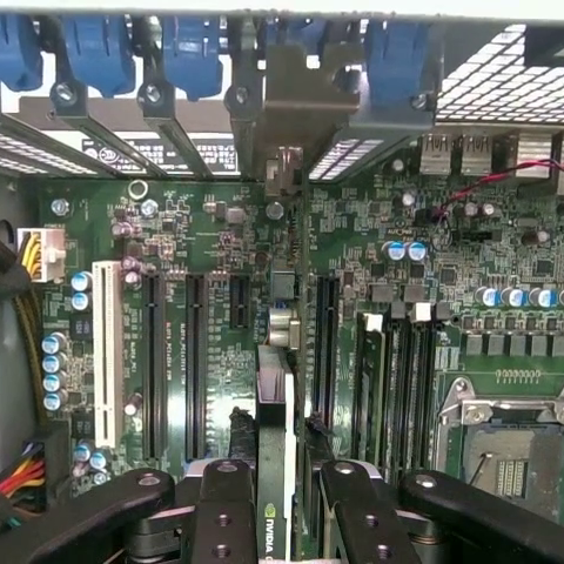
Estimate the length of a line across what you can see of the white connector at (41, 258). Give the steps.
Real size ≈ 2.3 cm
Endpoints: (41, 228), (41, 282)
Size in pixels = 282 - 228 = 54 px
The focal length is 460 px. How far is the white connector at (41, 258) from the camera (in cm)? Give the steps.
Distance = focal length * real size / size in pixels = 460 * 2.3 / 54 = 19.6 cm
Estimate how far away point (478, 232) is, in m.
0.205
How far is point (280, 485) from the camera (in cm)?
12.7
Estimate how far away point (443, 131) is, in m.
0.188
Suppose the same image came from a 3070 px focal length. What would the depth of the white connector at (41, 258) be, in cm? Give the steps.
Distance = focal length * real size / size in pixels = 3070 * 2.3 / 54 = 130.8 cm
